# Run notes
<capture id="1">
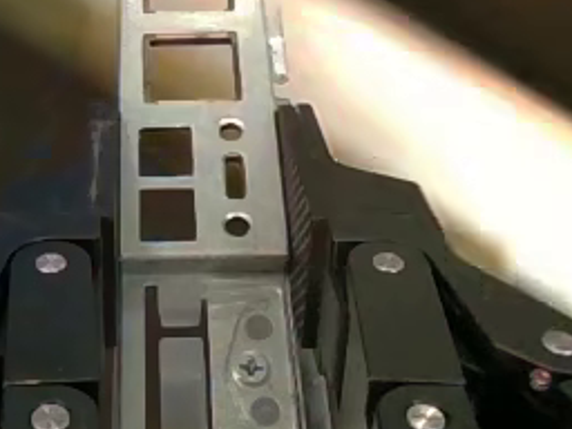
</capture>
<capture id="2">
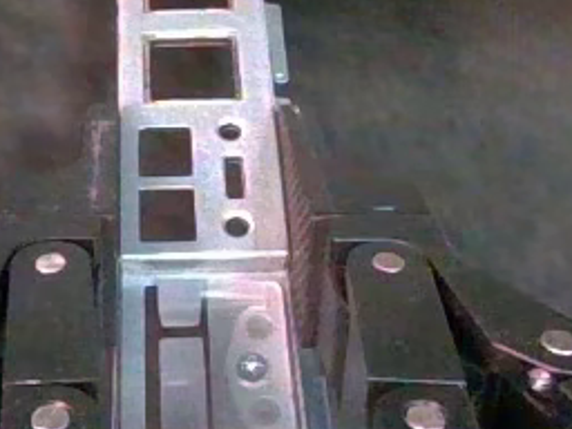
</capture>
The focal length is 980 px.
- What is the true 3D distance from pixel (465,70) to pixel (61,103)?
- Close to 13 centimetres.
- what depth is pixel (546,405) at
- 11 centimetres, roughly.
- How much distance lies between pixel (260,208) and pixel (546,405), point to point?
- Somewhere around 6 centimetres.
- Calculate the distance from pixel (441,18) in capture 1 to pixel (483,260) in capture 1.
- roughly 79 centimetres
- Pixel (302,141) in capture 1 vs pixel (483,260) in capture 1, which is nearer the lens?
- Pixel (302,141) in capture 1 is closer to the camera.
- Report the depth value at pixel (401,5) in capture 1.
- 123 centimetres or so.
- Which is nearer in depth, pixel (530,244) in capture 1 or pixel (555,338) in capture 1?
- Pixel (555,338) in capture 1, by the look of it.
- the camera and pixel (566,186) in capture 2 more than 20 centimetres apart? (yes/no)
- Yes
